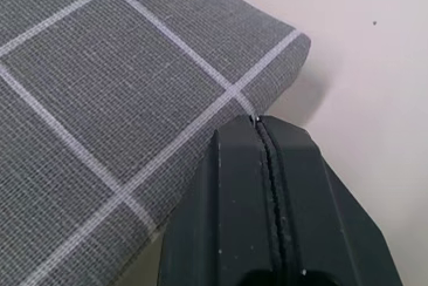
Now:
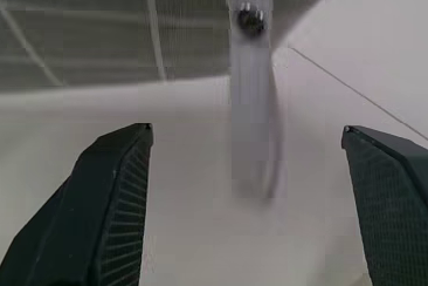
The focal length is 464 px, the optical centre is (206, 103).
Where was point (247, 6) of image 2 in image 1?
moved
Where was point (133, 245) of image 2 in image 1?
on the gripper
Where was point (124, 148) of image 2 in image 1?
on the gripper
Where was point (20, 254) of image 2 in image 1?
on the gripper
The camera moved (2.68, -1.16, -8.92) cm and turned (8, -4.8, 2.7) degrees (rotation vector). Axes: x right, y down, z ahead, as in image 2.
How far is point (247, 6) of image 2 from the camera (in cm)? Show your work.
Match in image 1: it moved, so can't triangulate
Depth by eye ≈ 9.9 cm
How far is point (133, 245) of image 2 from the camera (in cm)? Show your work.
Match in image 1: it moves with the camera, so can't triangulate
Depth by eye ≈ 7.6 cm
